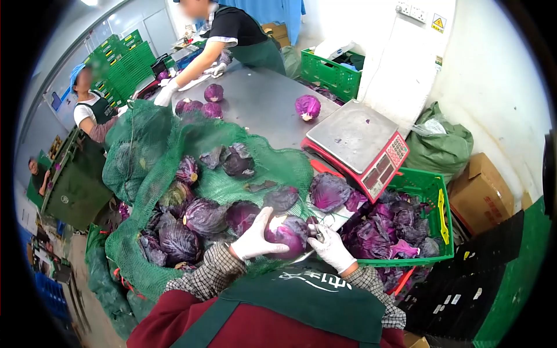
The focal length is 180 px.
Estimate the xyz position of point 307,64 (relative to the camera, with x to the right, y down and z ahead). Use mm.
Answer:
(201, -969, 1336)

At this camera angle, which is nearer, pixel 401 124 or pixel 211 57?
pixel 211 57

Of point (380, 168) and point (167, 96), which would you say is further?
point (167, 96)

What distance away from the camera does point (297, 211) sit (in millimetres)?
532

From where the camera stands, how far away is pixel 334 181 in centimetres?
55.3

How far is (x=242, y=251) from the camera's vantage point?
357 mm

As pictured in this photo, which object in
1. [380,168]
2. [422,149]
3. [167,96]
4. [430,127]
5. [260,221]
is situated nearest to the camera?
[260,221]

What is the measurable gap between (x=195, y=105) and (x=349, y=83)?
107.8 centimetres

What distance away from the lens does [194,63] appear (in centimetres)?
61.9

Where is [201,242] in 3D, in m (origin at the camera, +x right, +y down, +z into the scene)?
(-0.258, 0.206, 0.475)

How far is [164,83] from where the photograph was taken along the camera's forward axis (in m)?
1.14

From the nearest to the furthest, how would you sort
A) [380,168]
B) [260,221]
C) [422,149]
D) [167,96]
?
[260,221], [380,168], [167,96], [422,149]

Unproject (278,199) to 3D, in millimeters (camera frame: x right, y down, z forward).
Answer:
(-19, 75, 553)

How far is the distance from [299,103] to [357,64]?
109.9 centimetres

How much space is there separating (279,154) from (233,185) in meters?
0.20

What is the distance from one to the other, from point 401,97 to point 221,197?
1212 mm

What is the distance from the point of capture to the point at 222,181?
61.9cm

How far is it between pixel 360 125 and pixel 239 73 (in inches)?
35.97

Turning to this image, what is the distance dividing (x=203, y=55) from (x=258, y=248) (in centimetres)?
81.8

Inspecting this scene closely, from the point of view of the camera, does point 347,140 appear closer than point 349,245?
Yes

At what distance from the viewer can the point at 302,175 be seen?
554 mm

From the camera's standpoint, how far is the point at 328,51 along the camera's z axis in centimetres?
120.5

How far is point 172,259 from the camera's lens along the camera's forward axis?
40.6cm
